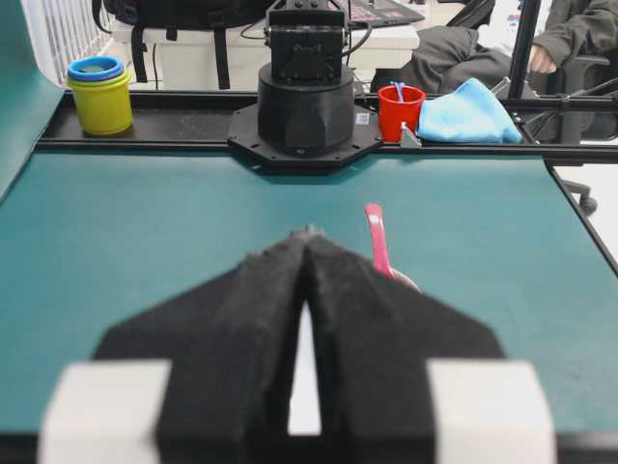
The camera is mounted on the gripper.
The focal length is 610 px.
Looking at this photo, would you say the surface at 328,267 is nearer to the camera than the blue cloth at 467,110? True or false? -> true
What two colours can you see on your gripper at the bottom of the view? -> Black and white
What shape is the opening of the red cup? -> The opening of the red cup is round.
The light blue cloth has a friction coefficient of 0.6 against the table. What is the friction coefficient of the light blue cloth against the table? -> It is 0.6
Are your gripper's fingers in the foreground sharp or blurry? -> Blurry
